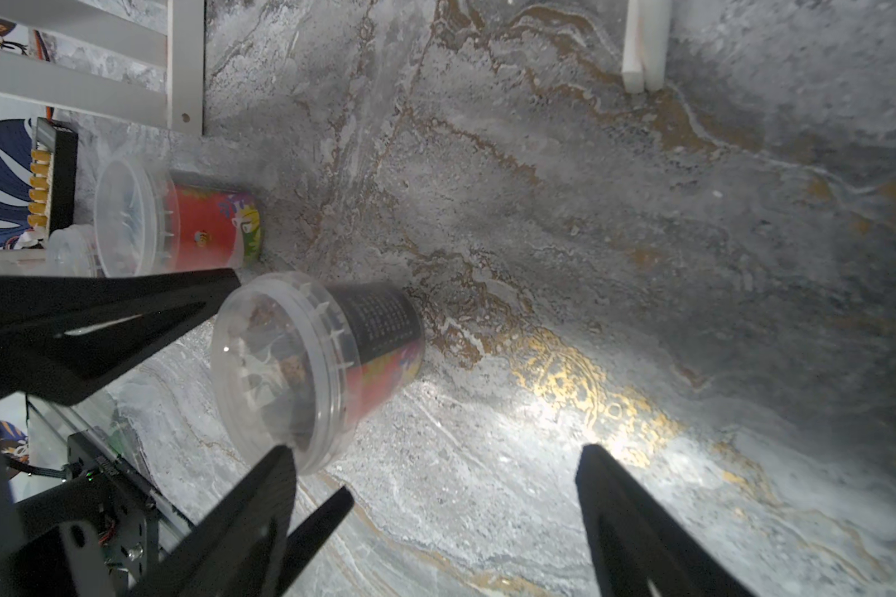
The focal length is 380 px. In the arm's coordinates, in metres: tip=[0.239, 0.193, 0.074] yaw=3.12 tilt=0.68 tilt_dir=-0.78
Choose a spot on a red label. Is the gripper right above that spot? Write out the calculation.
Red label: at (200, 223)
Where the gripper would land: (526, 387)
Error right in the image: about -0.166 m
Error up in the image: about 0.063 m
Image right, in the arm's axes = (cos(yaw), sin(yaw)) = (cos(3.12), sin(3.12)) = (-1.000, 0.022)
Image up, in the arm's axes = (-sin(yaw), cos(yaw)) = (-0.022, -1.000)
Move = error right * image right + error up * image up = -0.166 * (-1.000, 0.022) + 0.063 * (-0.022, -1.000) = (0.165, -0.067) m
Target = tip + move = (0.239, 0.193) + (0.165, -0.067) = (0.404, 0.126) m
Length of the move = sqrt(0.165^2 + (-0.067)^2) = 0.178 m
Lined up (within 0.02 m)? 0.178 >= 0.02, so no
